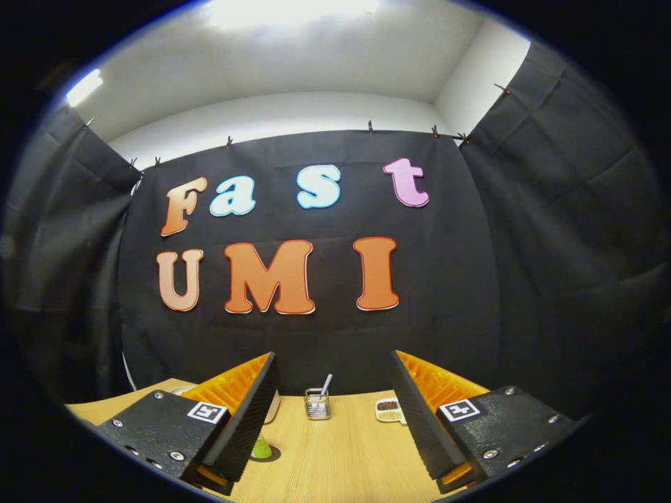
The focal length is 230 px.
Tell me how much more distant the black cloth wall at x=302, y=337 is than the small white dish at x=389, y=410. I need it in cm. A rough figure will do. Spell it out.
Twenty-three centimetres
Estimate depth: the point at x=311, y=332. I need it in cm. A rough figure will do. Spell it out.
Seventy centimetres
So how far away from us is the point at x=433, y=242 in this picture (cm)? A rough figure will do. Spell it out.
Seventy-nine centimetres
Give the depth of the point at x=309, y=430 relative to the camera. I need it in cm. A rough figure will do. Spell it out.
Forty-one centimetres
the depth at the point at x=150, y=344 (cm)? A rough figure will do. Spell it out.
Sixty-nine centimetres
